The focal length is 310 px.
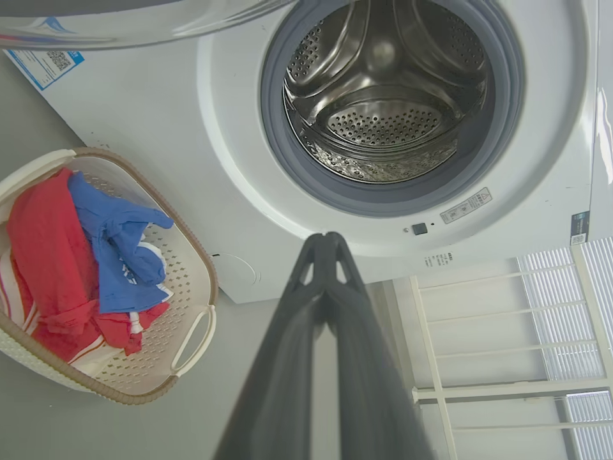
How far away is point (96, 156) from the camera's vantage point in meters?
0.42

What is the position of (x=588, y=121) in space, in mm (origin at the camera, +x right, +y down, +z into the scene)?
(353, -136, 348)

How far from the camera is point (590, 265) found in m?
1.50

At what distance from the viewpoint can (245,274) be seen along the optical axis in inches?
26.60

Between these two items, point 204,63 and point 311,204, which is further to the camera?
point 311,204

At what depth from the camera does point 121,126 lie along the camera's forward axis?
0.49 m

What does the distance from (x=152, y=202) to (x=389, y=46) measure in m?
0.59

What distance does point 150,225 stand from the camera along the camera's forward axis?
1.713ft

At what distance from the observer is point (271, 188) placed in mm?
531

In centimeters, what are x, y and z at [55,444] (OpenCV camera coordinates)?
(-33.3, 28.5, 43.4)

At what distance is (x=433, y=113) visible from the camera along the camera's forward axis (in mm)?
750

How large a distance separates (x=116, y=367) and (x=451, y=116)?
83.5 cm

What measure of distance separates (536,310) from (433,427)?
915 mm

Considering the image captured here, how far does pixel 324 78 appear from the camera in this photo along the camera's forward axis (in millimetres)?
759

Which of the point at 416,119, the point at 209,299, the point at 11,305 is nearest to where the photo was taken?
the point at 11,305

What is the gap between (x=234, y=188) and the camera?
52.5 cm

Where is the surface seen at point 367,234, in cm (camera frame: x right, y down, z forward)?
(10.9, 0.9, 55.6)

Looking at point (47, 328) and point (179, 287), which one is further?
point (179, 287)

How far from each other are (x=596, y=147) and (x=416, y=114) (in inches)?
17.84

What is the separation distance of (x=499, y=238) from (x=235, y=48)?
18.94 inches

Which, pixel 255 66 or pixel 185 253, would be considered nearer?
pixel 255 66

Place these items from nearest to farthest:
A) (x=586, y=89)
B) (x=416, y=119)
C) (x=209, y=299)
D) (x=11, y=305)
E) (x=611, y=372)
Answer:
1. (x=586, y=89)
2. (x=11, y=305)
3. (x=209, y=299)
4. (x=416, y=119)
5. (x=611, y=372)

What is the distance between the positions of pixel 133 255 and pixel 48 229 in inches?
3.56
